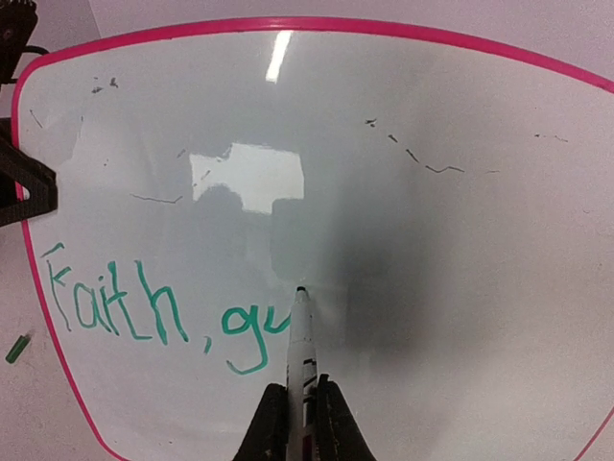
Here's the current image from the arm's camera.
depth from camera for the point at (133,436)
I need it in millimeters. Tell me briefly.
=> Approximately 190 mm.
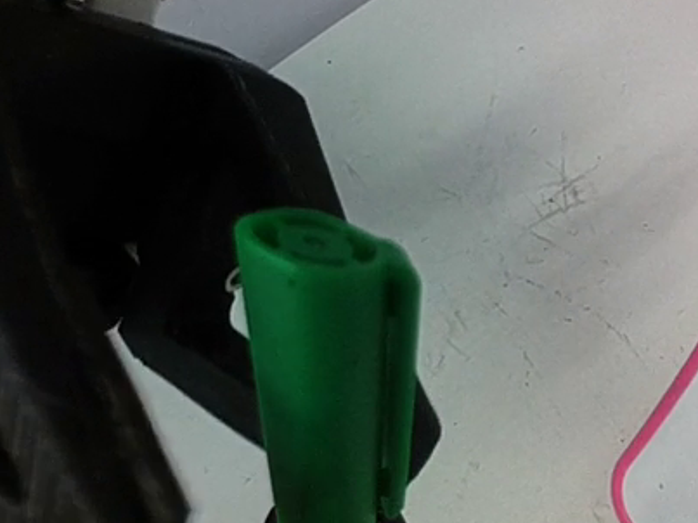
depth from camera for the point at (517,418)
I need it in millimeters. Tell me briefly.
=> Approximately 293 mm.
